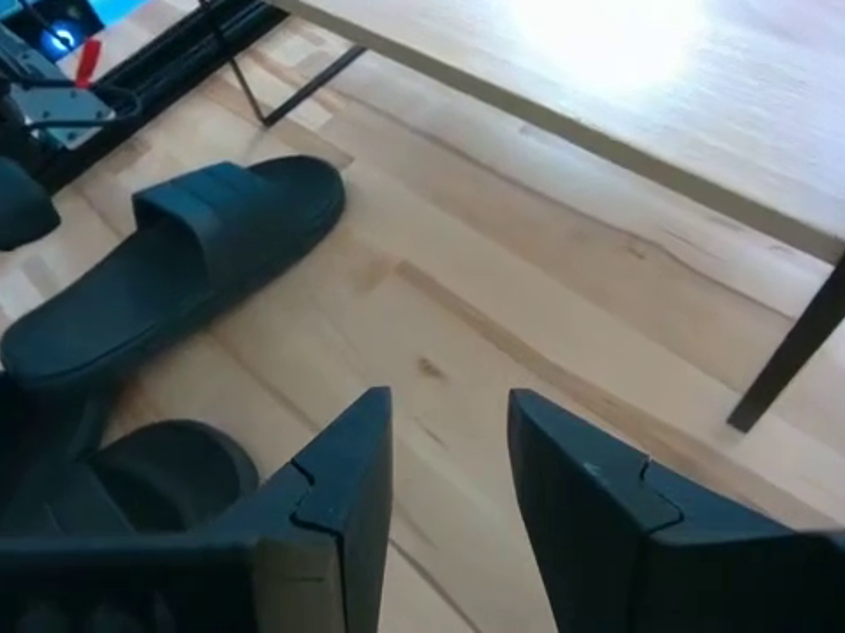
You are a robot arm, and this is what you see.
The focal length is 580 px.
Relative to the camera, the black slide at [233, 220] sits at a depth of 362 millimeters.
